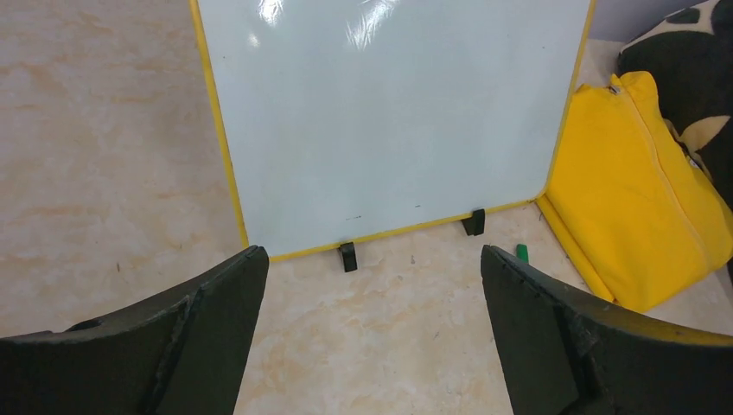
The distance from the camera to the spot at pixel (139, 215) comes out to 0.373 m.
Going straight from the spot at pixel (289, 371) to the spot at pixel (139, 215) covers 0.215 m.
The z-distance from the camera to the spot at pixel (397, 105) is 0.321 m.
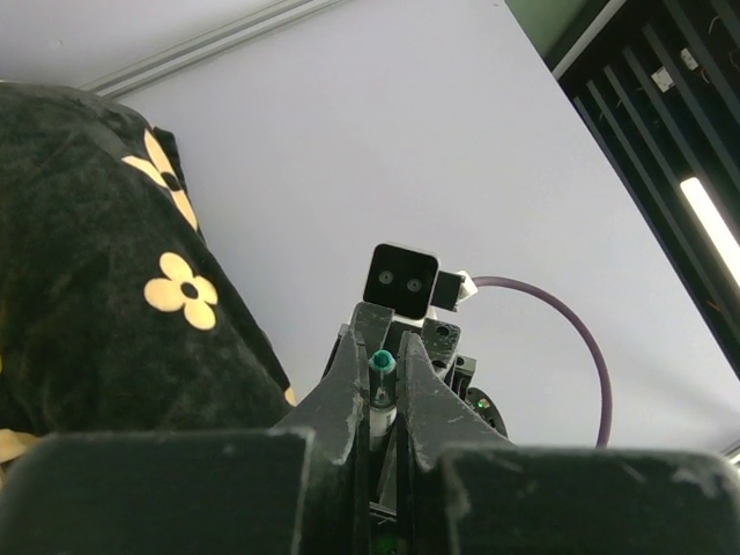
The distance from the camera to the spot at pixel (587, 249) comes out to 0.847 m.
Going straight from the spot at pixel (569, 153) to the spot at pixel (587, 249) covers 0.173 m.
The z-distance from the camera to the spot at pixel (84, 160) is 0.602 m.
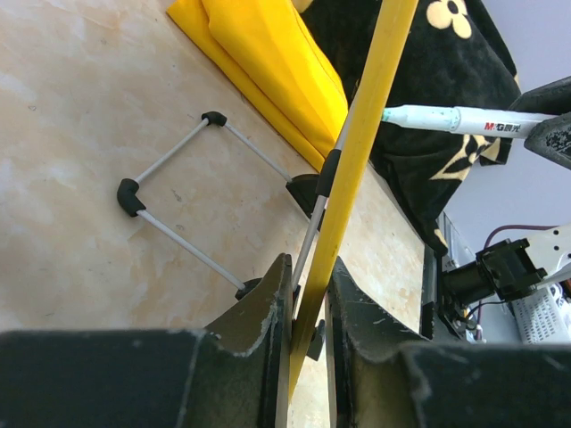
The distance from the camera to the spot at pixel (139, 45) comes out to 0.331 m.
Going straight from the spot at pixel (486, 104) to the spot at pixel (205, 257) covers 0.564 m.
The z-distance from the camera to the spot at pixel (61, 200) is 0.215 m.
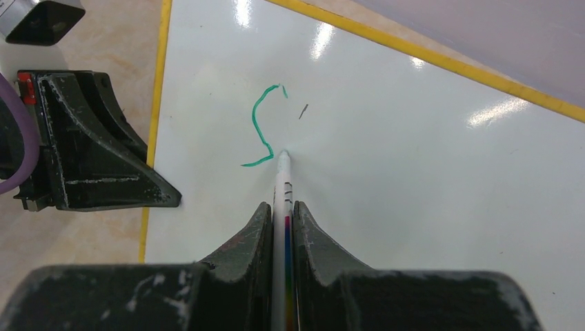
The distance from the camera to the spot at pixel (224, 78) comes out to 0.190 m.
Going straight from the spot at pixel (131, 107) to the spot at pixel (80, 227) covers 0.168 m.
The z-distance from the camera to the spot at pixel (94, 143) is 0.216 m.
